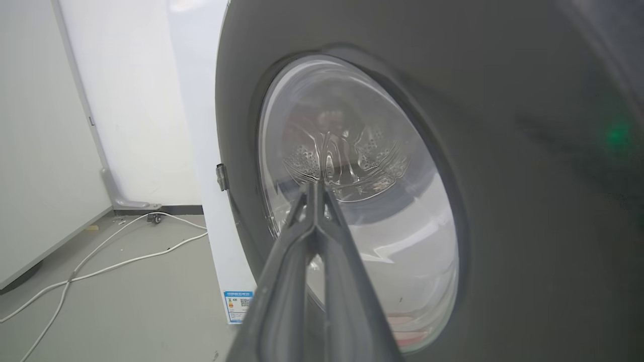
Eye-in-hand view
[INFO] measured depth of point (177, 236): 102.8 cm
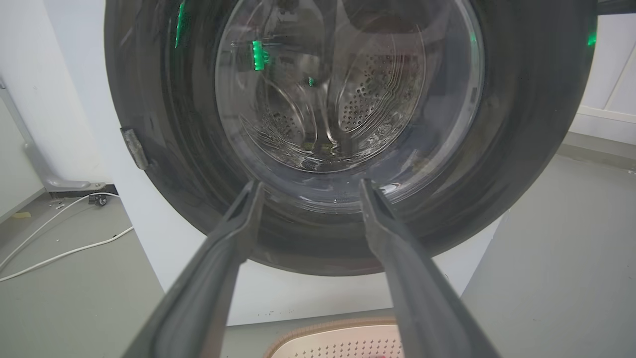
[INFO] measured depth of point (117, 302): 57.7 cm
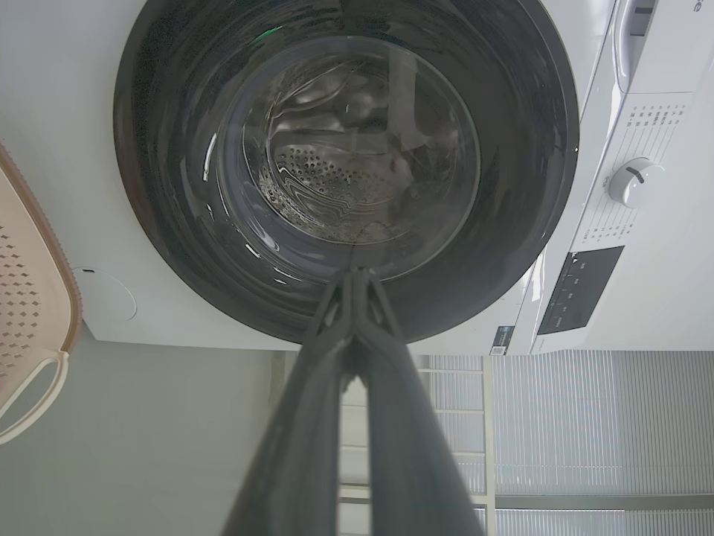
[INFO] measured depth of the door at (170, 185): 41.7 cm
